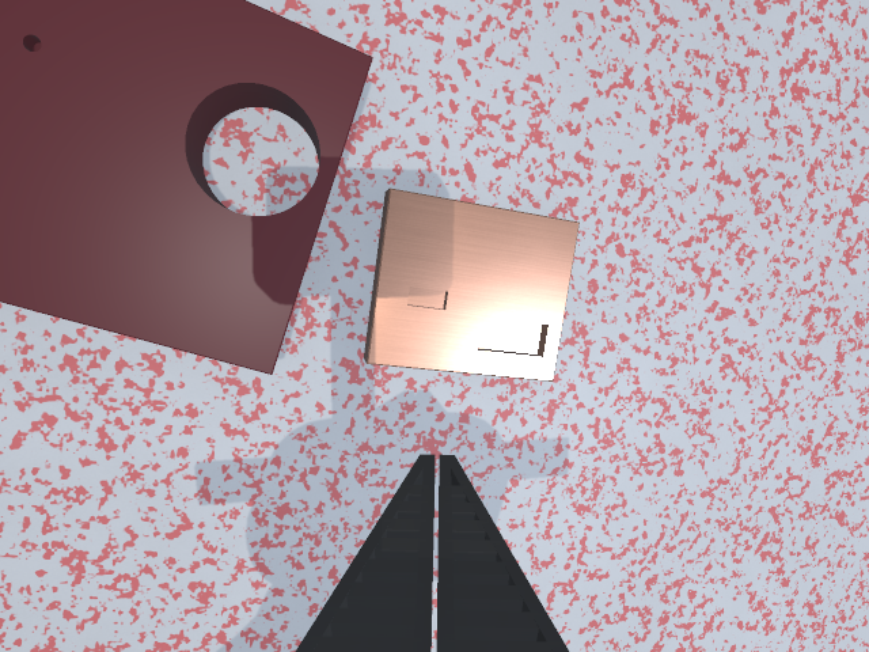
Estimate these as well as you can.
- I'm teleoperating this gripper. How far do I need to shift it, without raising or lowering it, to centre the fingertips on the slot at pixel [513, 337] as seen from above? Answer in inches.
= 1.9
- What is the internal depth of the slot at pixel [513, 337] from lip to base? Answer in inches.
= 0.2
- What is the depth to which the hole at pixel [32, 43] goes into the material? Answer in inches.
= 0.2
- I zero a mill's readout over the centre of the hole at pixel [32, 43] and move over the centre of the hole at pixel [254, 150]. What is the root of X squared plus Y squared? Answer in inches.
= 2.3
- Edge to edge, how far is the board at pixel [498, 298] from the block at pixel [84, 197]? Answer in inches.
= 0.7
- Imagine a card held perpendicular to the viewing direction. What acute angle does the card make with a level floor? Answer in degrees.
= 15
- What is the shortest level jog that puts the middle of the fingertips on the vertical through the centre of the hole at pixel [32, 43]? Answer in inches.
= 5.8
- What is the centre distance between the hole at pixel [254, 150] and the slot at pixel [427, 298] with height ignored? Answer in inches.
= 2.8
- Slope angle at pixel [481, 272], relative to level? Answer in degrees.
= 0
